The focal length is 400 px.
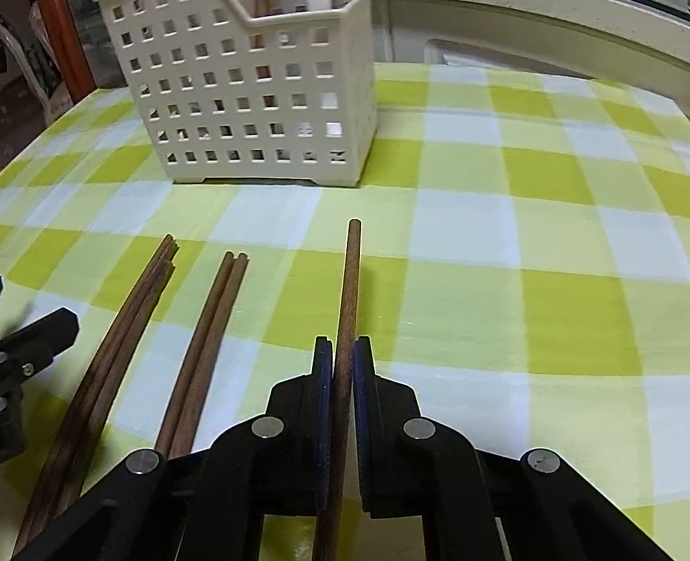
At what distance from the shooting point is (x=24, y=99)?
139.55 inches

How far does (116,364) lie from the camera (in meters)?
0.169

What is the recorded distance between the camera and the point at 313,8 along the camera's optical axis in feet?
0.639

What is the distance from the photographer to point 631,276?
0.560 feet

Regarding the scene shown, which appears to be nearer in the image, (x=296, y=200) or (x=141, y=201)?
(x=296, y=200)

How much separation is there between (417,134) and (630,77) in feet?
0.985

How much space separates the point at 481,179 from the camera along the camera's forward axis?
23.2 cm

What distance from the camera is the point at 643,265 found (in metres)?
0.173

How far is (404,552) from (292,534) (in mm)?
39

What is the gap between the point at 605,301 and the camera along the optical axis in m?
0.164

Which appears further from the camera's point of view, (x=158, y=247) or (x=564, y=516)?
(x=158, y=247)

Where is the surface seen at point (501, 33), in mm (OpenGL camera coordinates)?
(197, 304, -400)

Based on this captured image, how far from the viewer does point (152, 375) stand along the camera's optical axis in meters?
0.166

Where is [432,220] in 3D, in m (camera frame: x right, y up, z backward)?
(0.048, 0.033, -0.213)

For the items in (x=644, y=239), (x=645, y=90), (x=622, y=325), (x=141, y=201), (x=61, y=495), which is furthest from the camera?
(x=645, y=90)

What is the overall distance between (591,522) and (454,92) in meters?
0.345

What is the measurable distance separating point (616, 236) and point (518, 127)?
0.125 metres

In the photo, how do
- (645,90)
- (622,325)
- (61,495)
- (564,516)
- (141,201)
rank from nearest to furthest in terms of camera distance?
(564,516)
(61,495)
(622,325)
(141,201)
(645,90)

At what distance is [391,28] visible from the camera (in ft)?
1.645

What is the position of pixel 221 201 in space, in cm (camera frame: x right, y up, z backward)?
(-8.0, 5.0, -24.5)

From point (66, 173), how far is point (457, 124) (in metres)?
0.365

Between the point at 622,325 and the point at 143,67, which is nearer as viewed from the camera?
the point at 622,325

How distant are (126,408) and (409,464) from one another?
5.53 inches
